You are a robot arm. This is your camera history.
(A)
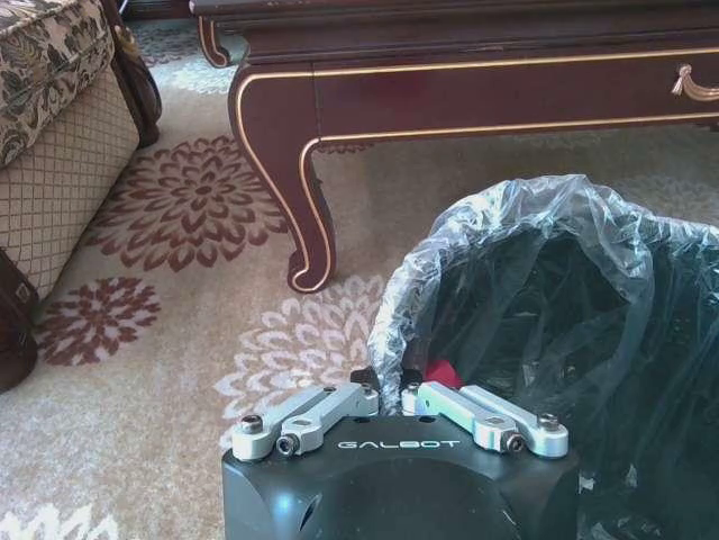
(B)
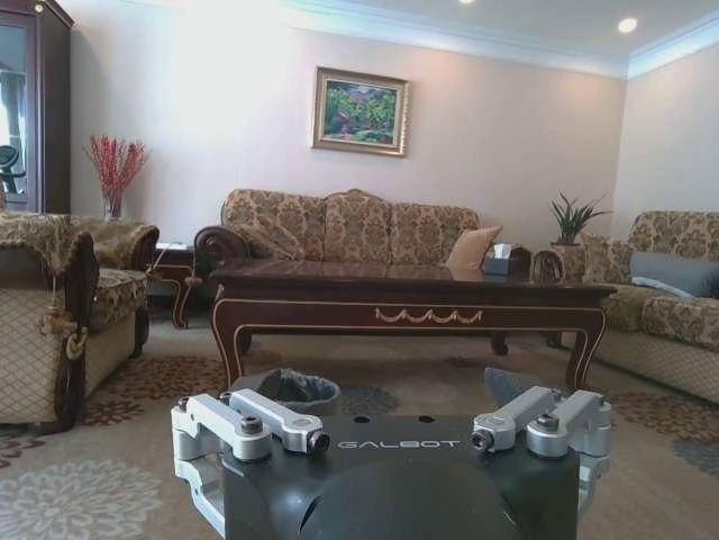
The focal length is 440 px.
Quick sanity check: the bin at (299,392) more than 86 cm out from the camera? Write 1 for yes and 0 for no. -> 1
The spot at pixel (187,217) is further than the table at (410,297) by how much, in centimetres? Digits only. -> 177
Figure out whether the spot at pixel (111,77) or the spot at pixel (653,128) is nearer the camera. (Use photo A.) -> spot at pixel (111,77)
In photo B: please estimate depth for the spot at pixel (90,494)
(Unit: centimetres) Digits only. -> 109
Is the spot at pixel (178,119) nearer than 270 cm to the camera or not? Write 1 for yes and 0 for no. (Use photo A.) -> 1
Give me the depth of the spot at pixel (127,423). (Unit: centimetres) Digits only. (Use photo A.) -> 68
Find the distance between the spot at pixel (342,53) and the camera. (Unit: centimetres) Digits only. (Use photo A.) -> 56
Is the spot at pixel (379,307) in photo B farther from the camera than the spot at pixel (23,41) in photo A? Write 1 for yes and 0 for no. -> 1
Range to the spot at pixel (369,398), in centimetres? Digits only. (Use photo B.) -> 186
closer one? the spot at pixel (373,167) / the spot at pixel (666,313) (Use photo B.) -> spot at pixel (666,313)
